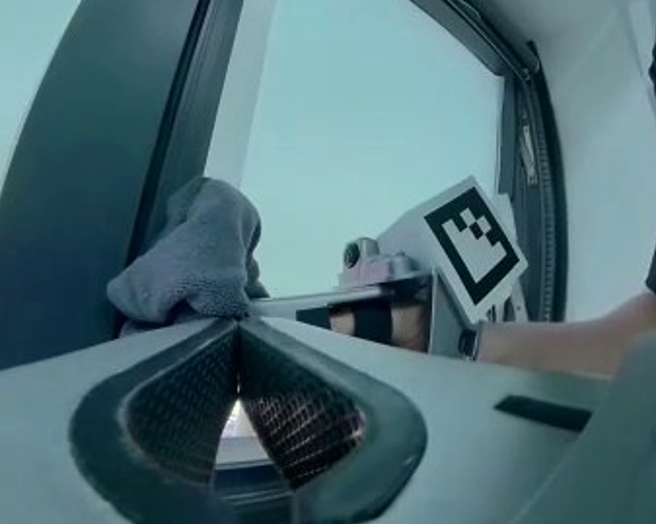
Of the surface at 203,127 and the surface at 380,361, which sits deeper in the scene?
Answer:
The more distant is the surface at 203,127.
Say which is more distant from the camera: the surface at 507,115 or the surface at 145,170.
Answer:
The surface at 507,115 lies farther out.
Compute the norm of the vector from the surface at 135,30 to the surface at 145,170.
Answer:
Roughly 4 in.
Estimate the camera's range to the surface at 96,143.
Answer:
I'd say 5 in.
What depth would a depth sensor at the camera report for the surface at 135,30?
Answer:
Looks like 5 in.
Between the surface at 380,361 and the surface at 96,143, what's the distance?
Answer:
Somewhere around 7 in.
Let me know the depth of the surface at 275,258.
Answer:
Close to 17 in.
